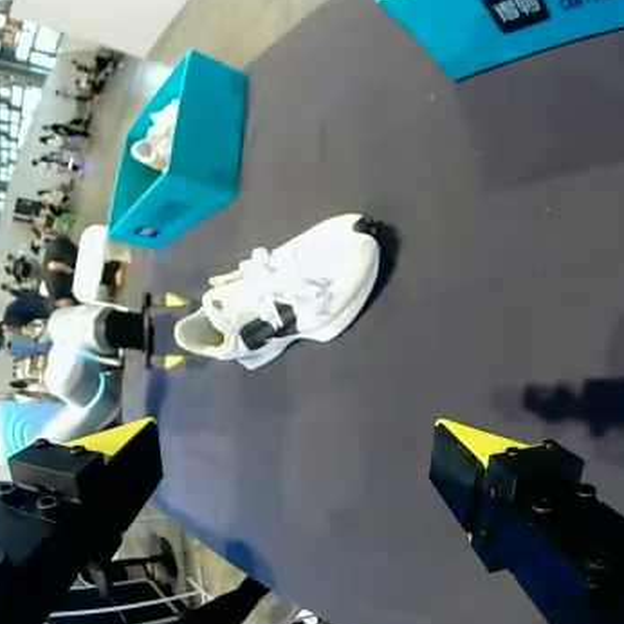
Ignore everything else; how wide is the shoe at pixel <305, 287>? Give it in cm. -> approx. 11 cm
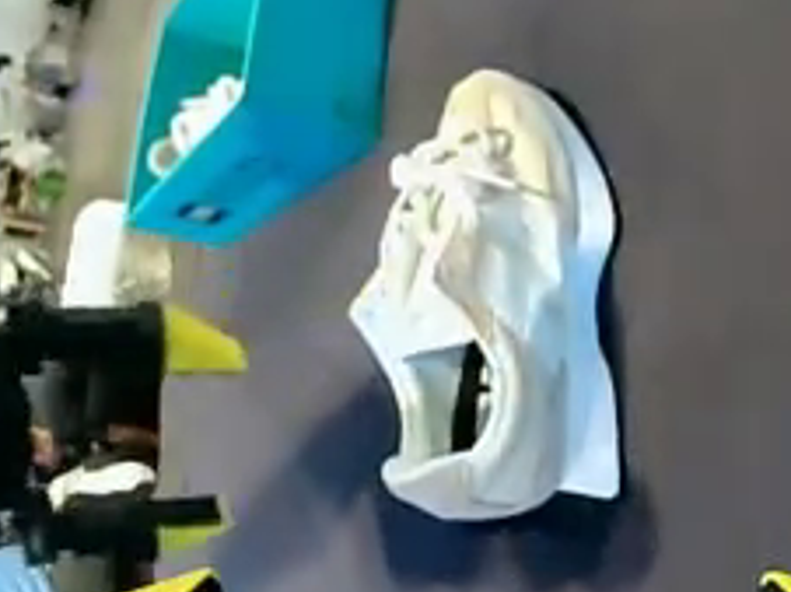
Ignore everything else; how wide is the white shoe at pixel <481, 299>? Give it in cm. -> approx. 14 cm
